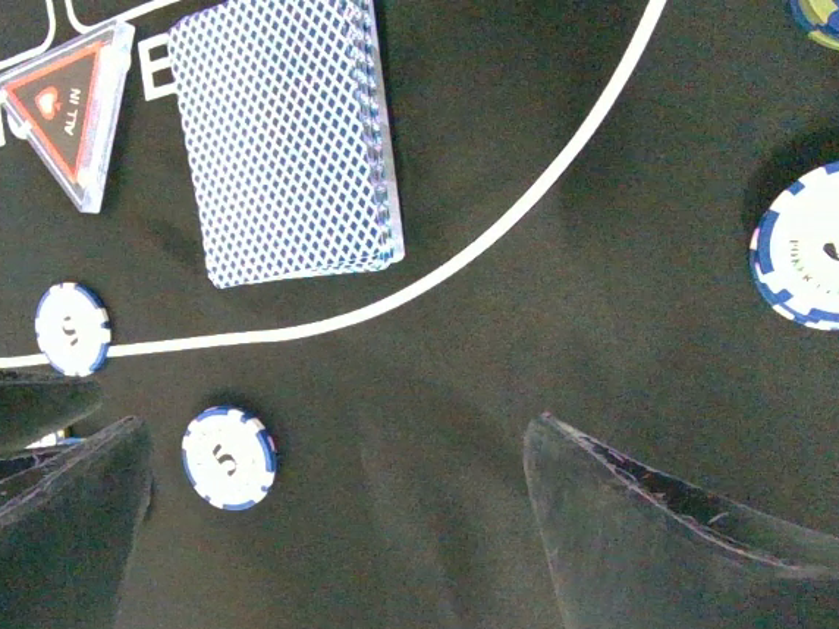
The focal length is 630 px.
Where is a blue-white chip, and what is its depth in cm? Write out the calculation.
Pixel: (226, 443)
Edges: (229, 406), (229, 509)
Span in pixels = 509 - 406 = 103 px
Actual span ≈ 4.0 cm
Depth = focal length · actual span / span in pixels = 630 · 4.0 / 103 = 24.5 cm
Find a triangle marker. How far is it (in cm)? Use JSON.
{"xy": [62, 88], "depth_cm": 24.2}
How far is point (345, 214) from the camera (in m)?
0.193
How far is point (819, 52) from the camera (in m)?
0.157
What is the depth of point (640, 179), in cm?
17.7
